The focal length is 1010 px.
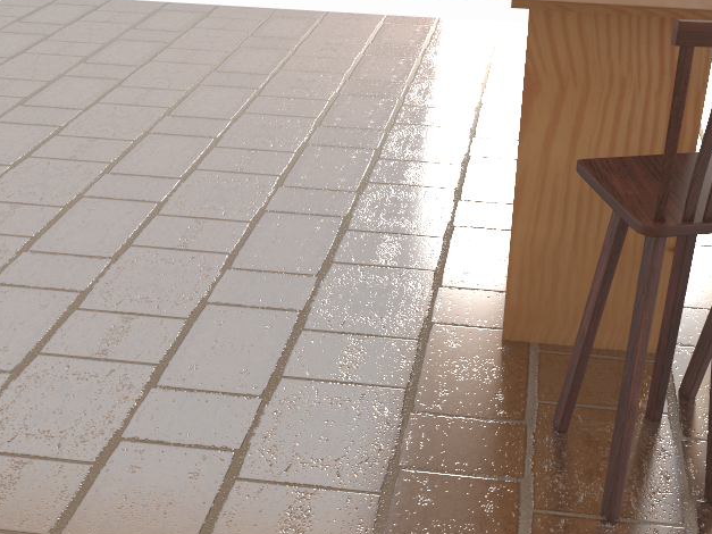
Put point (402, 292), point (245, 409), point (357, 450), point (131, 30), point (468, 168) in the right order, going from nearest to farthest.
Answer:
point (357, 450) → point (245, 409) → point (402, 292) → point (468, 168) → point (131, 30)

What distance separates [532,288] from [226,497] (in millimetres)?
1247

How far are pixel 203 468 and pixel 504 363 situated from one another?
3.50 ft

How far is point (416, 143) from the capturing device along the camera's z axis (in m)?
5.12

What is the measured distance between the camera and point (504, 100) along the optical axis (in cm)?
574

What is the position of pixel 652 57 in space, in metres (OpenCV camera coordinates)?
(0.86, -0.61, 2.92)

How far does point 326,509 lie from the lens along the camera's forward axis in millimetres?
2671

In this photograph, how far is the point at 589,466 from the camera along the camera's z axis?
2821 millimetres

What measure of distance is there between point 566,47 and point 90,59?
13.6 feet

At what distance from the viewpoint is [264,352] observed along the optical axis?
3370 mm

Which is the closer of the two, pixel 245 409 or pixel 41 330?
pixel 245 409

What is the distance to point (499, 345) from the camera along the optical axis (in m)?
3.40

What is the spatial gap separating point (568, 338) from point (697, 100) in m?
0.90

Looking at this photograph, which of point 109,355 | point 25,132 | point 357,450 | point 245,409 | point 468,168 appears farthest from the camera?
point 25,132

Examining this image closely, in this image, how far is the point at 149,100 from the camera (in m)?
5.69

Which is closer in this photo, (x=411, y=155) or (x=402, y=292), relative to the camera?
(x=402, y=292)

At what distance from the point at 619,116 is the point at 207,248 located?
178 cm

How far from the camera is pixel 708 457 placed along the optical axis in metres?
2.65

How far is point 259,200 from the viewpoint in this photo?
4487 millimetres

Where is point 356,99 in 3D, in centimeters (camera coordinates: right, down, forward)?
(0, -94, 574)

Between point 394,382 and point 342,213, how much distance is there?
132cm

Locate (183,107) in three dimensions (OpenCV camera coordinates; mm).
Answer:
(-933, -861, 5592)

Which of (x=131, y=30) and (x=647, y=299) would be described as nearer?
(x=647, y=299)
